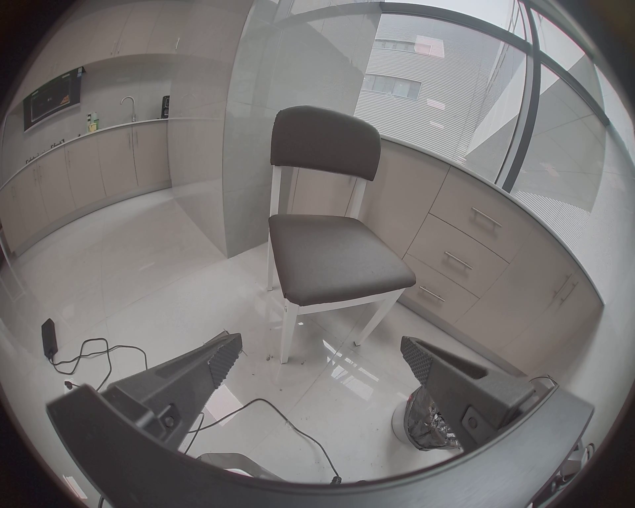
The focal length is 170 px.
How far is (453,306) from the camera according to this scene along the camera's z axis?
730 millimetres

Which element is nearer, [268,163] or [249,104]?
[249,104]

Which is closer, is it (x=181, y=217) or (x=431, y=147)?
(x=431, y=147)

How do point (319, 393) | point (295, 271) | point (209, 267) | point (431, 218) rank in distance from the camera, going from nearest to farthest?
1. point (295, 271)
2. point (319, 393)
3. point (431, 218)
4. point (209, 267)

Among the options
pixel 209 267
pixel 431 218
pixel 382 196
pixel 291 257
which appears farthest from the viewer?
pixel 209 267

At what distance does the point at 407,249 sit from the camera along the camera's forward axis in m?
0.788

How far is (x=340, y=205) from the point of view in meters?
0.915

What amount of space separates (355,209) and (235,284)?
681 mm

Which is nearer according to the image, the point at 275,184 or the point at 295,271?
the point at 295,271

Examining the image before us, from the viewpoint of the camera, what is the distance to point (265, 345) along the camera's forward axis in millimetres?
622

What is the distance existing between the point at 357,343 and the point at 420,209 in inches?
25.90

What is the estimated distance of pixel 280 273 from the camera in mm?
365

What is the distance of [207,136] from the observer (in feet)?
2.062

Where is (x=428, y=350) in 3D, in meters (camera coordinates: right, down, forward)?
(0.056, 0.049, 0.071)

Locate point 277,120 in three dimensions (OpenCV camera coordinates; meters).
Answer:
(-0.118, -0.386, 0.410)

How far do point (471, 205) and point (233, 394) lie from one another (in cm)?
114.3

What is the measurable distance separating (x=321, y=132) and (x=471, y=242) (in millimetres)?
741

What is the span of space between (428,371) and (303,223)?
1.681 ft

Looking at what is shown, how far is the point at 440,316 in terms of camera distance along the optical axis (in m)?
0.793

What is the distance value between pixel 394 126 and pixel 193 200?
151.1cm

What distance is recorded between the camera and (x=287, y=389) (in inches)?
20.00

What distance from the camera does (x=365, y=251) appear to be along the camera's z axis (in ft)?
1.593

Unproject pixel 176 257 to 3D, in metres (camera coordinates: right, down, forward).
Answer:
(-0.839, 0.023, 0.835)
